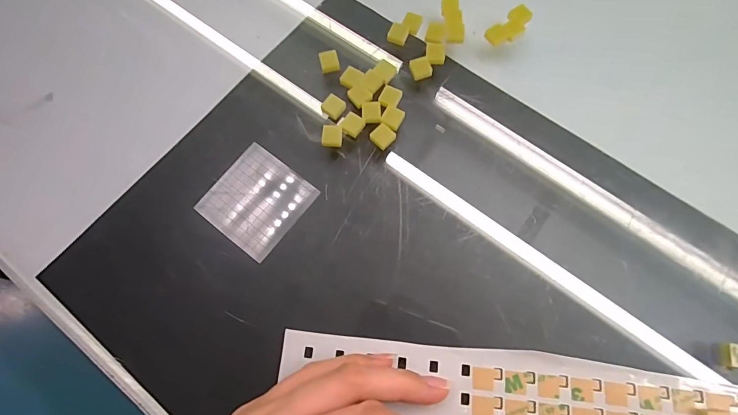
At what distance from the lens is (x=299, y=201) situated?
2671 mm

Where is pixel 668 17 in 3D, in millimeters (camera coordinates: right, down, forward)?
(710, -451, 930)

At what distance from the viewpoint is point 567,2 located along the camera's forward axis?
3.635 ft

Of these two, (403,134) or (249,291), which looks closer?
(403,134)

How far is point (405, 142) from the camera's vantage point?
3.346ft

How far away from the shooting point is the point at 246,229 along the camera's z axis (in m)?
2.63

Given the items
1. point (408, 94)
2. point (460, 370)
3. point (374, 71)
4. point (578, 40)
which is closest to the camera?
point (460, 370)

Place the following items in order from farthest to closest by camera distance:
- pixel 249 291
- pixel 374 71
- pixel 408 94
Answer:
pixel 249 291 > pixel 408 94 > pixel 374 71

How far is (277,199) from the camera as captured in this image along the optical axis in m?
2.63

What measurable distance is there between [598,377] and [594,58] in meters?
1.14

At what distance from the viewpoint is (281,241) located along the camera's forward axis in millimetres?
2639

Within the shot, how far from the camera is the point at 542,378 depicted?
17.8 cm

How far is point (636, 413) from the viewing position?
0.566 ft

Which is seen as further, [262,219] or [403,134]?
[262,219]

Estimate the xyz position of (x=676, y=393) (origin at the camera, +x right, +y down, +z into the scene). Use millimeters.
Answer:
(137, 83, 175)

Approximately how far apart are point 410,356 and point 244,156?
2725mm

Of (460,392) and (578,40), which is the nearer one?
(460,392)

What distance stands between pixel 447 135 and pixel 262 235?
187.4cm

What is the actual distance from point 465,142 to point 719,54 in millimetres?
574

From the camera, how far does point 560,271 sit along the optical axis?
2.608ft

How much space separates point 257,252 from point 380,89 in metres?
2.50

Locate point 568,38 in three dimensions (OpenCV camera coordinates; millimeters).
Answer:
(561, -476, 1107)

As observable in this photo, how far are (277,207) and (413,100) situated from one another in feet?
6.03
